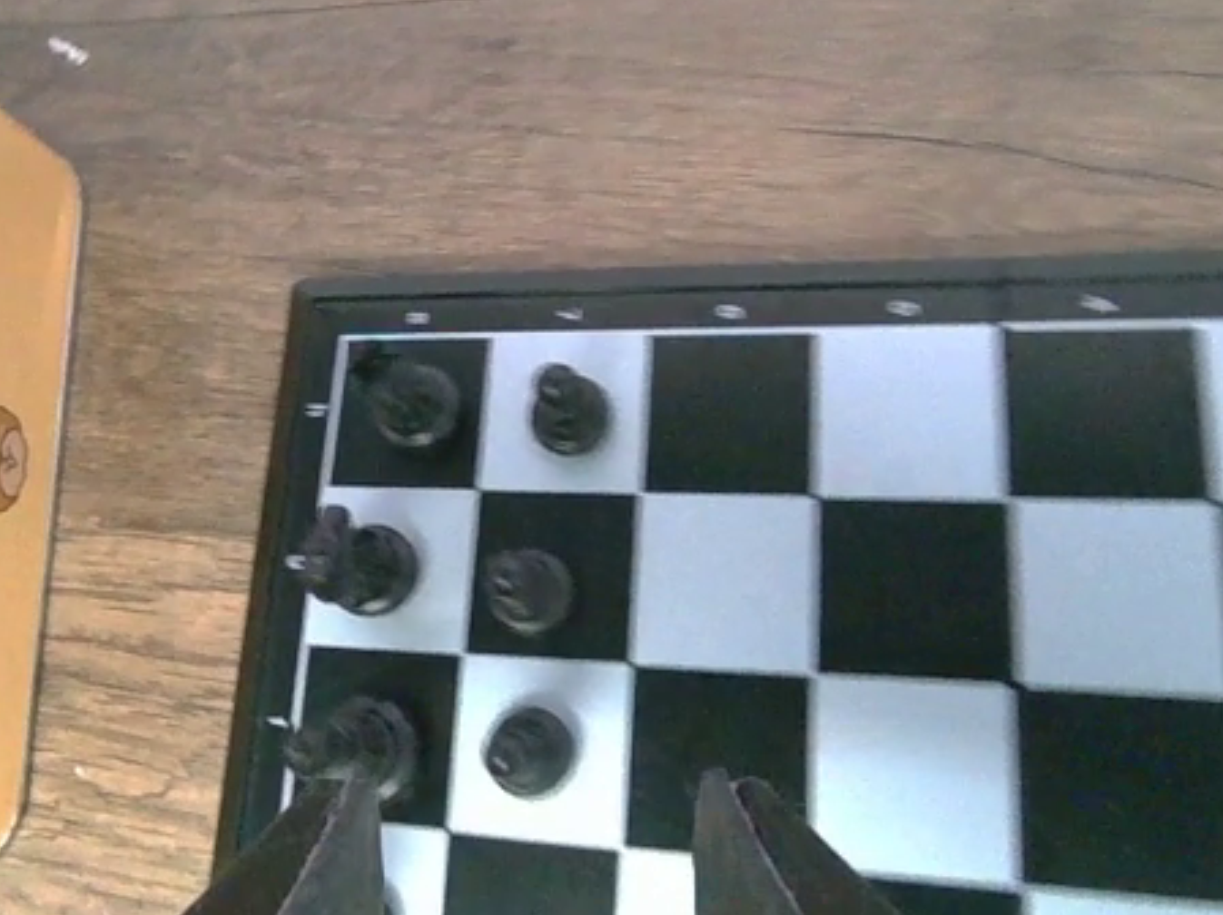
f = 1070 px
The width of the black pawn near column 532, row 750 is 1.5cm.
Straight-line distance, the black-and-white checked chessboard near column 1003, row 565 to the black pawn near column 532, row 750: 8.7cm.
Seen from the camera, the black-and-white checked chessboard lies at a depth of 18.0cm.
